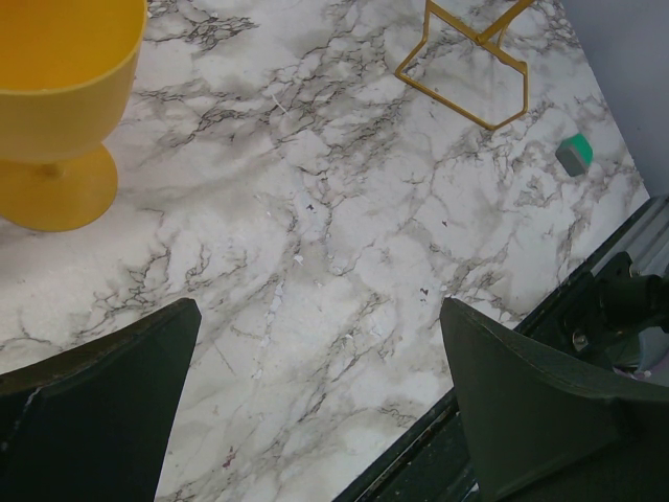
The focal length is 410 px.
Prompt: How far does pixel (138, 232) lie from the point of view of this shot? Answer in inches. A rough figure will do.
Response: 11in

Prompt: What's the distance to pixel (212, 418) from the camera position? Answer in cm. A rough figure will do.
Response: 28cm

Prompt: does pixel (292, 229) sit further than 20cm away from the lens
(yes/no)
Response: Yes

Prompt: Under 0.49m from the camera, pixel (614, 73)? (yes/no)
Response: No

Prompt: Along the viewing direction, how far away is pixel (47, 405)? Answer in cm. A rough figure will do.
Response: 7cm

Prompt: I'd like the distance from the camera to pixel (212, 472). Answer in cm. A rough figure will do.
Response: 27cm

